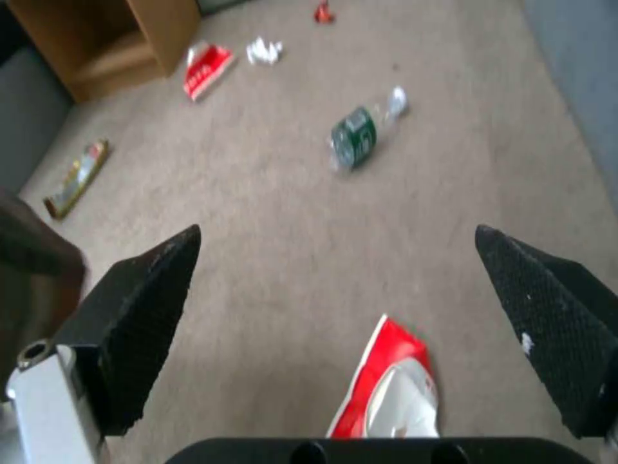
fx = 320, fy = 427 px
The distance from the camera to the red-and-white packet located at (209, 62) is 90 centimeters.
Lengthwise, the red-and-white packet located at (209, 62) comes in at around 14 centimeters.
